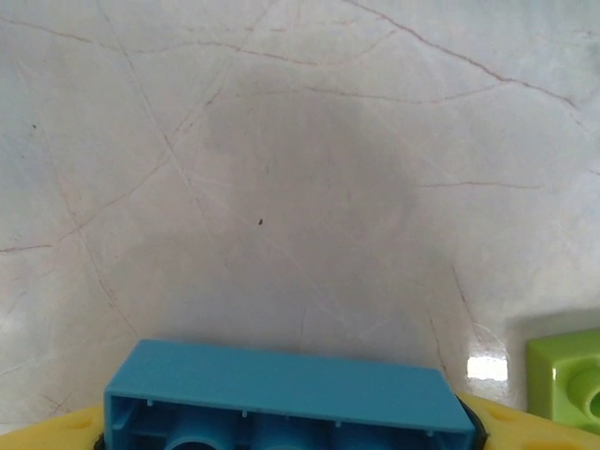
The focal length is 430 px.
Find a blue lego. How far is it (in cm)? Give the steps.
Location: (221, 433)
Opposite edges: (105, 430), (473, 430)
Size in pixels = 473 − 105 = 368 px
Real size ≈ 6.1 cm
Depth = focal length × real size / size in pixels = 430 × 6.1 / 368 = 7.1 cm
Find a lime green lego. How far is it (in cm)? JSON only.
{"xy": [579, 371], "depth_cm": 8.6}
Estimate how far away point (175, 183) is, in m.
0.084
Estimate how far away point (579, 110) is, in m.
0.080
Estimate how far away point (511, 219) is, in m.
0.086
